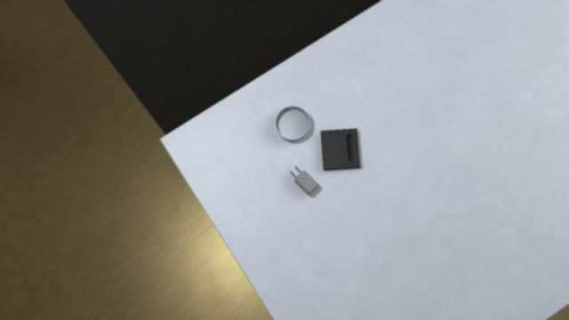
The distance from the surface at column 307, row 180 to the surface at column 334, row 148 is 8.1 cm.
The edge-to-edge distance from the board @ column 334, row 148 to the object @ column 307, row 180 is 2.6 cm.
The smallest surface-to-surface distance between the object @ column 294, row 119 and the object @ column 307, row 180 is 4.9 cm.
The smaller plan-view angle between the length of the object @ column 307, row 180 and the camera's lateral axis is 46 deg.
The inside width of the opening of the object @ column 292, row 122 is 6.2 cm.
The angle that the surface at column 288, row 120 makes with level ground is 0 deg.
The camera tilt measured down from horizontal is 75 deg.
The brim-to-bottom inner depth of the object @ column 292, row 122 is 1.4 cm.
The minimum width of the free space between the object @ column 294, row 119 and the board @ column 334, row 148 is 2.1 cm.
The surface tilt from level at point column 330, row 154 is 0 deg.
